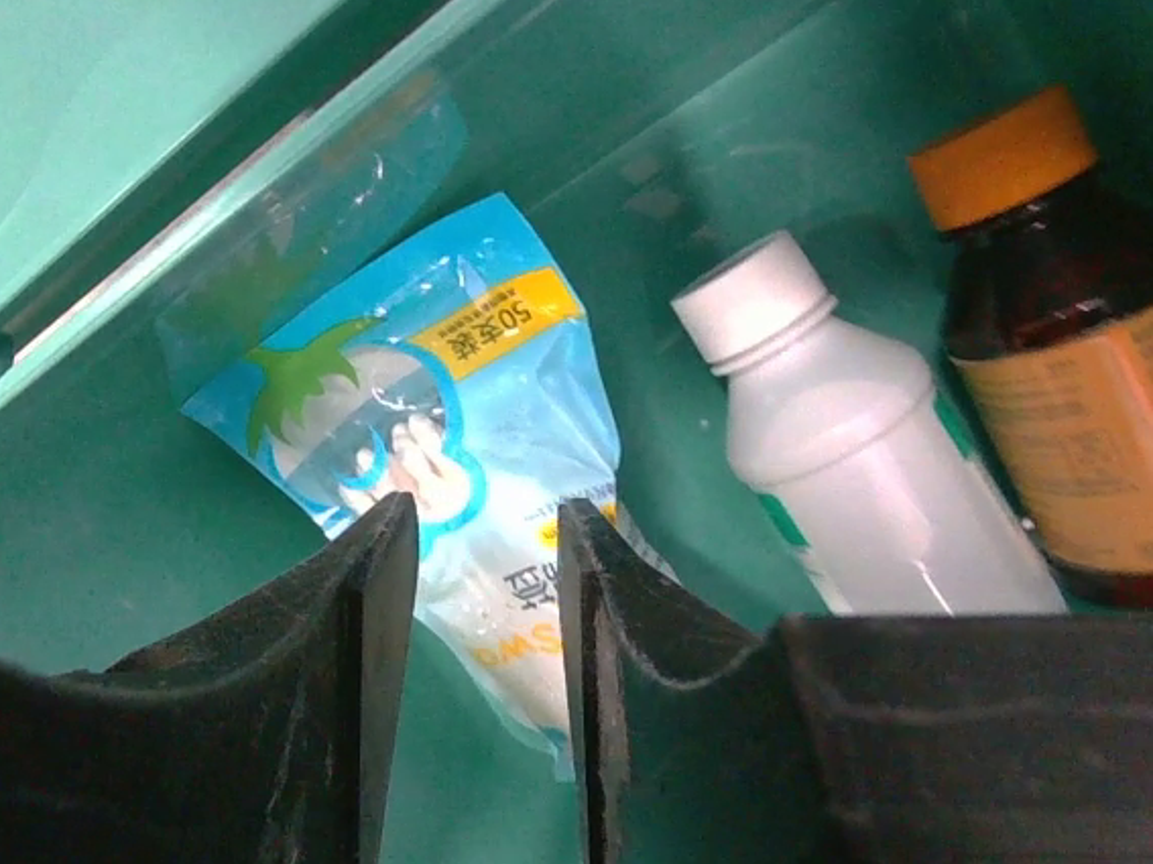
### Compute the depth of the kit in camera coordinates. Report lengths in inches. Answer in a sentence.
It's about 6.2 in away.

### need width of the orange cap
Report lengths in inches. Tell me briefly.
Approximately 0.6 in.

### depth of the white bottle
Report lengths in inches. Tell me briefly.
6.1 in from the camera.

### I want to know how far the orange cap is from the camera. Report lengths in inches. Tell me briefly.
5.6 in or so.

